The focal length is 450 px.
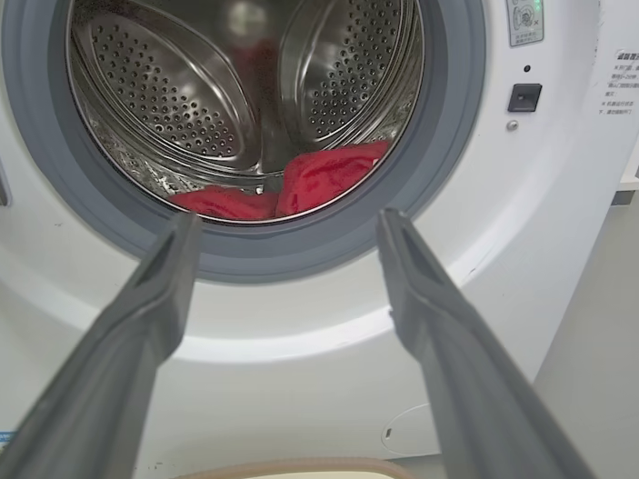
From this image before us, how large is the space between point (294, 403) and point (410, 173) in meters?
0.274

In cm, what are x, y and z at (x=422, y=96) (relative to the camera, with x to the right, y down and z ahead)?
(8.5, -11.9, 37.1)

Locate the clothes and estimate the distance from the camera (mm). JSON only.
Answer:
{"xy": [310, 177], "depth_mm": 488}

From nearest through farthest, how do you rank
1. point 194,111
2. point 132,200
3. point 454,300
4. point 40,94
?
point 454,300 → point 40,94 → point 132,200 → point 194,111

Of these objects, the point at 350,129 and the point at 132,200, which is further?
the point at 350,129

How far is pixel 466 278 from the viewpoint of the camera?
16.51 inches

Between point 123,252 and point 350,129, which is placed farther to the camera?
point 350,129

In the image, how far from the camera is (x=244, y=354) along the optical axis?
17.53 inches

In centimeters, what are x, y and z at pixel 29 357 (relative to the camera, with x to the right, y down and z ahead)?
(-26.3, 10.8, 40.4)

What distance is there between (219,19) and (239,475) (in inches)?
22.35

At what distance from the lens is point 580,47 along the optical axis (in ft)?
1.037

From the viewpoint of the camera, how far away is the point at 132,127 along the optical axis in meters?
0.684

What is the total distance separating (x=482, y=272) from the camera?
41.7 cm

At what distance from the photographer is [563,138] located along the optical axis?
1.161 ft

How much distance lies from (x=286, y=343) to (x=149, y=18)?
0.483 metres

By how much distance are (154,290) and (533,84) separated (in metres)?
0.343

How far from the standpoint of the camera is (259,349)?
449 mm

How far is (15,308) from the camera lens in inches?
14.53
